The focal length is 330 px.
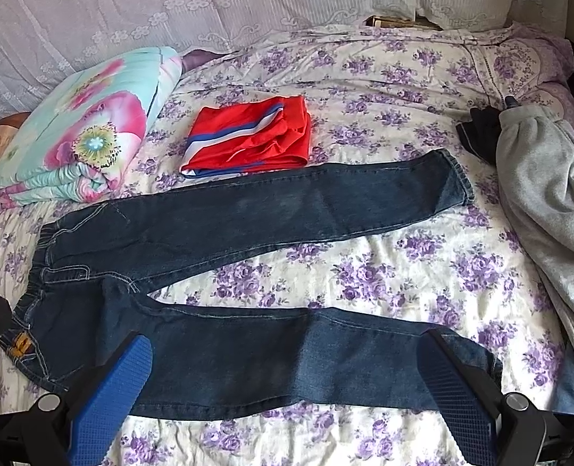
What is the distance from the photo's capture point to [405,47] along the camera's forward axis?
0.58 meters

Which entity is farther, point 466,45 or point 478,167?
point 466,45

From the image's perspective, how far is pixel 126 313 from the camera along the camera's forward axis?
0.37 m

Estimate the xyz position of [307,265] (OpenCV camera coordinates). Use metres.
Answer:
(0.026, 0.041, 0.412)

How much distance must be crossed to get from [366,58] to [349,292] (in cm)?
48.9

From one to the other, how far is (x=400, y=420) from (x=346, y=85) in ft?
1.99

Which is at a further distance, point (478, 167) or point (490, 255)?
point (478, 167)

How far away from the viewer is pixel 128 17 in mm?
617

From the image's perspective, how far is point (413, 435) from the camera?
272mm

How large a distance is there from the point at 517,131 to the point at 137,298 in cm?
63.0

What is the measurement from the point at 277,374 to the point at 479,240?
1.054 ft

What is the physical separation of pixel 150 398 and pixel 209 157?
38.1 centimetres

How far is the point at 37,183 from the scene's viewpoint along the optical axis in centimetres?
53.5

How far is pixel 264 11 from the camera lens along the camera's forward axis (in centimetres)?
62.3

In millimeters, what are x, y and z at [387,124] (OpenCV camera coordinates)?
(186, -203, 566)

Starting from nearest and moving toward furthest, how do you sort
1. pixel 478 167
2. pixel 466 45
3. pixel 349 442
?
pixel 349 442
pixel 478 167
pixel 466 45

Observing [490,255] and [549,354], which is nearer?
[549,354]

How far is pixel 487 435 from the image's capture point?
0.194ft

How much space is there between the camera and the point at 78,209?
0.54 meters

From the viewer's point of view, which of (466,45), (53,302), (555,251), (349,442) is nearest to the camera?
(349,442)

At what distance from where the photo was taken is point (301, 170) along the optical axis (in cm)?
50.4

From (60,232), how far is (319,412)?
49.1cm

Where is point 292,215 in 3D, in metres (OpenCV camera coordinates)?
(0.008, -0.024, 0.462)
